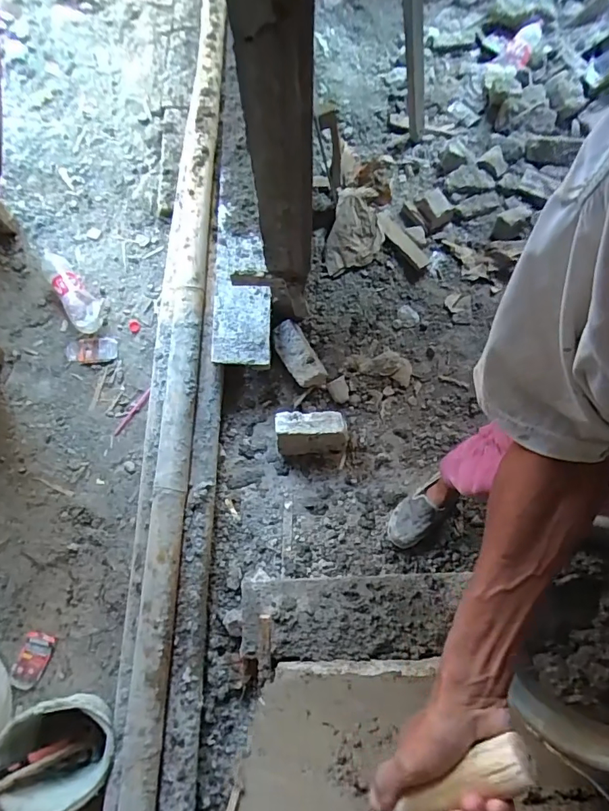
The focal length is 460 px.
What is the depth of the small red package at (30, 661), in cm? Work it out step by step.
Edges: (45, 633), (19, 689)
Actual span ≈ 16.4 cm
Apparent span = √((45 − 19)² + (689 − 633)²) = 62 px
Depth = focal length × actual span ÷ apparent span = 460 × 16.4 ÷ 62 = 121.7 cm
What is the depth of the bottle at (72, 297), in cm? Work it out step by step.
Edges: (45, 250), (91, 335)
Actual span ≈ 30.7 cm
Apparent span = √((91 − 45)² + (335 − 250)²) = 97 px
Depth = focal length × actual span ÷ apparent span = 460 × 30.7 ÷ 97 = 145.6 cm
